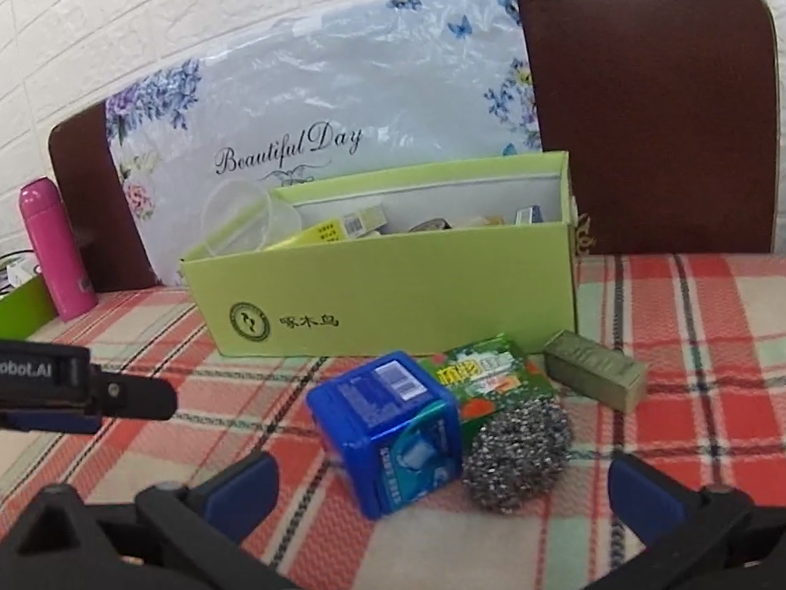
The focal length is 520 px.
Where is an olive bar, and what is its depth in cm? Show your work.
Location: (594, 371)
Endpoints: (582, 396), (605, 345)
Apparent size = √((605 − 582)² + (396 − 345)²) = 56 px
Physical size ≈ 3.2 cm
Depth = focal length × physical size / apparent size = 520 × 3.2 / 56 = 29.7 cm
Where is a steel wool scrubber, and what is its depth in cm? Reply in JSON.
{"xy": [515, 452], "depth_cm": 21.3}
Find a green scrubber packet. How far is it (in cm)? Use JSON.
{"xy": [489, 376], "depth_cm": 28.7}
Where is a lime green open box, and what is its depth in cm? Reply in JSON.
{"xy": [390, 289], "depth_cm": 32.0}
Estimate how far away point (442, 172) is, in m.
0.427
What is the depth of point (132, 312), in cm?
52.3
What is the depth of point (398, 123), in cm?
42.3
